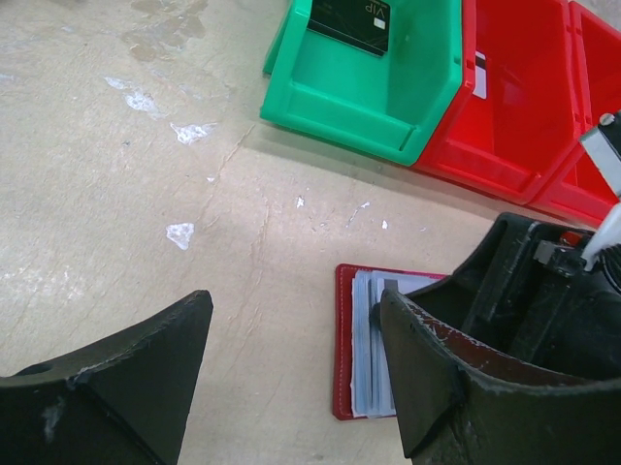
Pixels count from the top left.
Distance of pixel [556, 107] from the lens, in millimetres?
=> 309 mm
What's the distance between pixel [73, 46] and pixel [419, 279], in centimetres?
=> 28.0 cm
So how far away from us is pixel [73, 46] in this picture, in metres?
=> 0.234 m
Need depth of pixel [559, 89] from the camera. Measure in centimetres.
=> 31.0 cm
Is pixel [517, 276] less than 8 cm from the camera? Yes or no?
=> no
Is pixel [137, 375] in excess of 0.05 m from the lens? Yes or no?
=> yes
